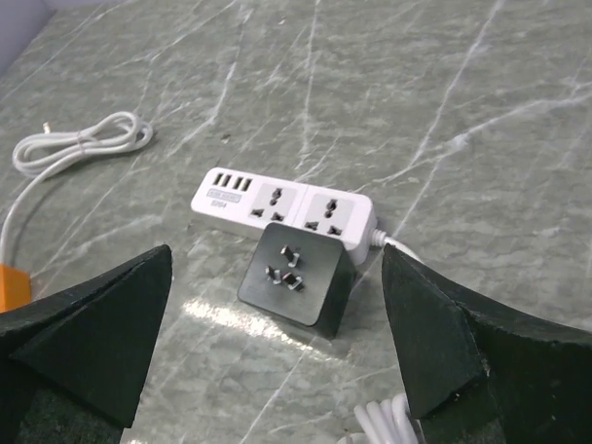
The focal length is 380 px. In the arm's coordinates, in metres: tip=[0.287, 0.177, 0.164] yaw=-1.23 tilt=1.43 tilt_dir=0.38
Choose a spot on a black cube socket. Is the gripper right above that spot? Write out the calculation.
Black cube socket: at (301, 274)
Spot straight below the gripper: (347, 343)
Gap right in the picture ≈ -0.017 m
Gap up in the picture ≈ 0.033 m
Picture right, in the arm's axes = (cos(yaw), sin(yaw)) = (cos(-1.23), sin(-1.23)) = (0.334, -0.942)
Picture up, in the arm's axes = (-sin(yaw), cos(yaw)) = (0.942, 0.334)
Move = gap right × picture right + gap up × picture up = -0.017 × (0.334, -0.942) + 0.033 × (0.942, 0.334) = (0.025, 0.027) m
Goal = tip + move = (0.287, 0.177) + (0.025, 0.027) = (0.312, 0.204) m
Distance to move = √(0.025² + 0.027²) = 0.037 m
Lined up (within 0.02 m)? 0.037 ≥ 0.02, so no
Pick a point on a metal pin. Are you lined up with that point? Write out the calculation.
Metal pin: at (292, 256)
Spot straight below the gripper: (347, 343)
Gap right in the picture ≈ -0.022 m
Gap up in the picture ≈ 0.044 m
Picture right, in the arm's axes = (cos(yaw), sin(yaw)) = (cos(-1.23), sin(-1.23)) = (0.334, -0.942)
Picture up, in the arm's axes = (-sin(yaw), cos(yaw)) = (0.942, 0.334)
Move = gap right × picture right + gap up × picture up = -0.022 × (0.334, -0.942) + 0.044 × (0.942, 0.334) = (0.034, 0.035) m
Goal = tip + move = (0.287, 0.177) + (0.034, 0.035) = (0.321, 0.212) m
Distance to move = √(0.034² + 0.035²) = 0.049 m
Lined up (within 0.02 m)? 0.049 ≥ 0.02, so no
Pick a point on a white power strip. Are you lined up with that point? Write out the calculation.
White power strip: at (238, 203)
Spot straight below the gripper: (347, 343)
Gap right in the picture ≈ -0.079 m
Gap up in the picture ≈ 0.115 m
Picture right, in the arm's axes = (cos(yaw), sin(yaw)) = (cos(-1.23), sin(-1.23)) = (0.334, -0.942)
Picture up, in the arm's axes = (-sin(yaw), cos(yaw)) = (0.942, 0.334)
Move = gap right × picture right + gap up × picture up = -0.079 × (0.334, -0.942) + 0.115 × (0.942, 0.334) = (0.082, 0.113) m
Goal = tip + move = (0.287, 0.177) + (0.082, 0.113) = (0.369, 0.290) m
Distance to move = √(0.082² + 0.113²) = 0.140 m
Lined up (within 0.02 m)? 0.140 ≥ 0.02, so no
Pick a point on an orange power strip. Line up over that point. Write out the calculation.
Orange power strip: at (2, 288)
Spot straight below the gripper: (347, 343)
Gap right in the picture ≈ -0.317 m
Gap up in the picture ≈ 0.060 m
Picture right, in the arm's axes = (cos(yaw), sin(yaw)) = (cos(-1.23), sin(-1.23)) = (0.334, -0.942)
Picture up, in the arm's axes = (-sin(yaw), cos(yaw)) = (0.942, 0.334)
Move = gap right × picture right + gap up × picture up = -0.317 × (0.334, -0.942) + 0.060 × (0.942, 0.334) = (-0.049, 0.319) m
Goal = tip + move = (0.287, 0.177) + (-0.049, 0.319) = (0.238, 0.496) m
Distance to move = √((-0.049)² + 0.319²) = 0.323 m
Lined up before the move (within 0.02 m)? 0.323 ≥ 0.02, so no
